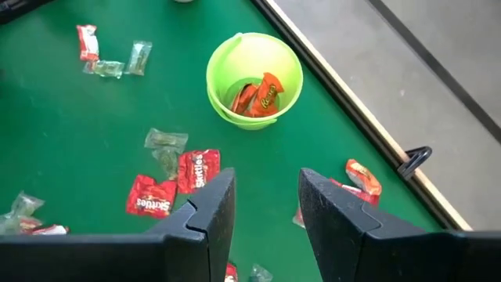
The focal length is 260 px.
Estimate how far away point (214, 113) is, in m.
0.494
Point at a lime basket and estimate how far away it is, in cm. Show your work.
Position in the image: (253, 54)
Opposite edges: (218, 113), (287, 44)
Size in the image = sqrt((287 - 218)**2 + (113 - 44)**2) = 98 px
Physical size ~ 15.4 cm
Distance from the camera = focal length * physical size / size in the image = 260 * 15.4 / 98 = 40.9 cm
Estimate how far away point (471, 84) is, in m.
1.481
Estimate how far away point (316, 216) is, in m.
0.086
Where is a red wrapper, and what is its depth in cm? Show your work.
Position in the image: (152, 196)
Opposite edges: (130, 193), (173, 201)
Size in the image = sqrt((173 - 130)**2 + (201 - 193)**2) = 44 px
Physical size ~ 8.0 cm
Distance from the camera = focal length * physical size / size in the image = 260 * 8.0 / 44 = 47.3 cm
